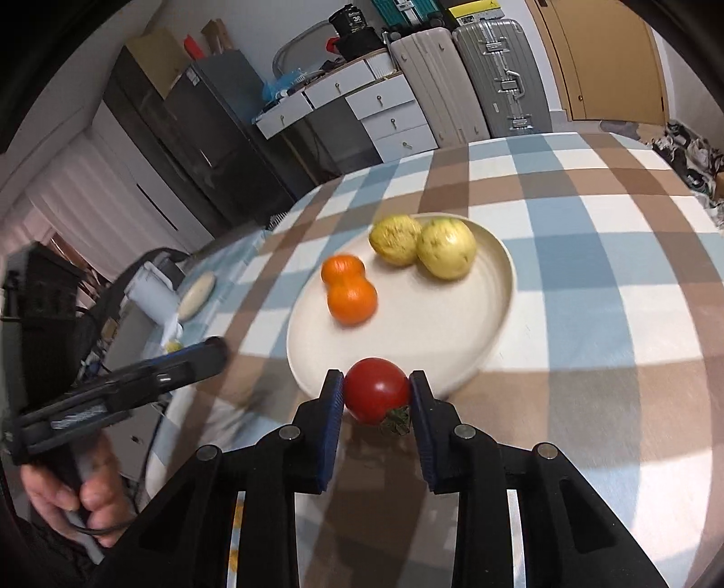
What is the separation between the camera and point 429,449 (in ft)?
0.25

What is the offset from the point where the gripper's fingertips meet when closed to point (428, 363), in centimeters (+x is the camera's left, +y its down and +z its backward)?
(-3.7, -0.1, -6.2)

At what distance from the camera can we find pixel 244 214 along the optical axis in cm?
214.1

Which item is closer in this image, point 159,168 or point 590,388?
point 590,388

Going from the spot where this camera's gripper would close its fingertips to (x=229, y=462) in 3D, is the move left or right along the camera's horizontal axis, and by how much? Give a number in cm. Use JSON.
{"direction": "left", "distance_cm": 4.3}

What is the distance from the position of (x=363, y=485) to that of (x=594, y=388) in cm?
16.0

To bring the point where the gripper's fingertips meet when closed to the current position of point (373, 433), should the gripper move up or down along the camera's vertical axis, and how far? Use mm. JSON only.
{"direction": "down", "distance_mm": 47}

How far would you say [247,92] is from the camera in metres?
1.33

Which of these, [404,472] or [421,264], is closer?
[404,472]

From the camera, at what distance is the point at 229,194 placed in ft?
6.42

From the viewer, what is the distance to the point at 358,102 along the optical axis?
1175 millimetres

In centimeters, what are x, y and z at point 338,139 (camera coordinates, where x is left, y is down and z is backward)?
(28.0, -133.2, -182.3)

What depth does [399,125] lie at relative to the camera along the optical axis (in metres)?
1.25

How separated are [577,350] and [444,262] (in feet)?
0.38

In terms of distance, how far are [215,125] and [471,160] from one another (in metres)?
1.93

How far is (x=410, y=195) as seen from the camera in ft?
1.17

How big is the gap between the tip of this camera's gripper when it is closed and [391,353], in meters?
0.08

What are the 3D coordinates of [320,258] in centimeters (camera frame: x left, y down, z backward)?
(7.1, -7.2, -35.7)

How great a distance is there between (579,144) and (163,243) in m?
3.64

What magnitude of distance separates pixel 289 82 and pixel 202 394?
195.4 cm

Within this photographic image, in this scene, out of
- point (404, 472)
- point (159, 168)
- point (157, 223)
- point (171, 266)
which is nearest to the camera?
point (404, 472)

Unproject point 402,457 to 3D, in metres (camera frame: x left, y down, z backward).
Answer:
(-0.018, 0.093, -0.160)

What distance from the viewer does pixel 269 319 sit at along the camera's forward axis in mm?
327

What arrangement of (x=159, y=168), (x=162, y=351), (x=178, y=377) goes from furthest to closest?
(x=159, y=168) → (x=162, y=351) → (x=178, y=377)

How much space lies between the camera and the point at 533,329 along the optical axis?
17.0 centimetres

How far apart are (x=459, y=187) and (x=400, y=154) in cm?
133.1
